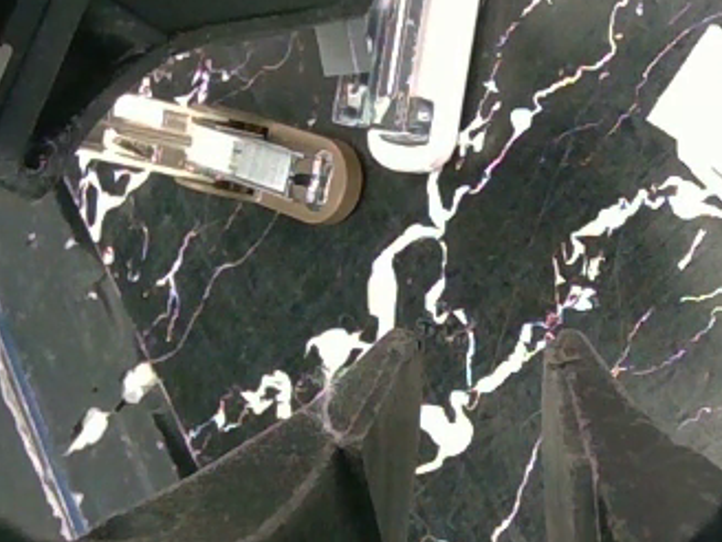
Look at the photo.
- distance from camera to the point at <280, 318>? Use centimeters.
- 32.9 centimeters.
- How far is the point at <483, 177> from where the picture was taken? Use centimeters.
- 27.3 centimeters.
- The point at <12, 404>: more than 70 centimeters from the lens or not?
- No.
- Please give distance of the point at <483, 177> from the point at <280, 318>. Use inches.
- 3.7 inches.
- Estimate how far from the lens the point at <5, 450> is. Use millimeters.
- 442 millimeters.
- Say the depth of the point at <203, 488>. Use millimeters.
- 89 millimeters.
